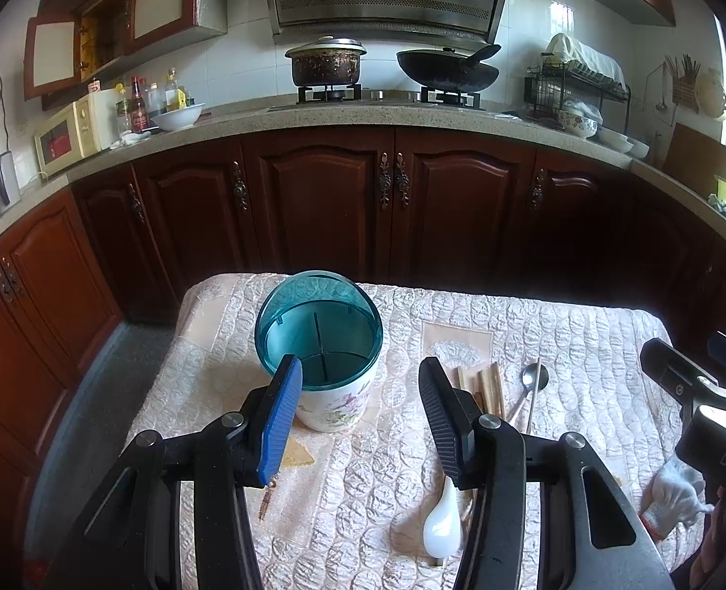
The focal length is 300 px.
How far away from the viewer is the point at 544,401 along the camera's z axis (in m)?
0.328

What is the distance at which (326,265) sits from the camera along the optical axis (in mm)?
916

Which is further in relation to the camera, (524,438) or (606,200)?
(606,200)

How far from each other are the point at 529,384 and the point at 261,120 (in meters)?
0.773

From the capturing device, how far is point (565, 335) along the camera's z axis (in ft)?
1.225

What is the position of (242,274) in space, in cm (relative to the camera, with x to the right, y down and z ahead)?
(-19.6, -3.3, 46.6)

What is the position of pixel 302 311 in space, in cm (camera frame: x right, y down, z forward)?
(-6.5, 1.8, 31.9)

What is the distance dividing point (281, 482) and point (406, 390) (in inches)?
7.22

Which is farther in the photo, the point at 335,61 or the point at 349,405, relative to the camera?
the point at 335,61

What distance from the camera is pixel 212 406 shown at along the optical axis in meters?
0.327

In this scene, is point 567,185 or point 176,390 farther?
point 567,185

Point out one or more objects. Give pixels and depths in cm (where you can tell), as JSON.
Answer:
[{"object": "white glove", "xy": [676, 492]}, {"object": "white ceramic spoon", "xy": [444, 521], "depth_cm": 22.6}, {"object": "white floral utensil holder", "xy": [331, 399], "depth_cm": 25.1}, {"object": "pot", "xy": [327, 63], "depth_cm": 67.0}, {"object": "metal spoon", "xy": [530, 378], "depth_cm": 35.8}, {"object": "wok", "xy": [449, 70], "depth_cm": 66.4}]

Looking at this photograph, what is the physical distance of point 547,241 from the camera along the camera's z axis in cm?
82.4

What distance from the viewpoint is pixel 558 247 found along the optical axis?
83.2 cm

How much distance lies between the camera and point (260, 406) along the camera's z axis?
85mm

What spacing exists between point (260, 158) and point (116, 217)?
612mm

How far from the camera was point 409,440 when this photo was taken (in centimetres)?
30.3

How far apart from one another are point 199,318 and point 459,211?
2.273ft
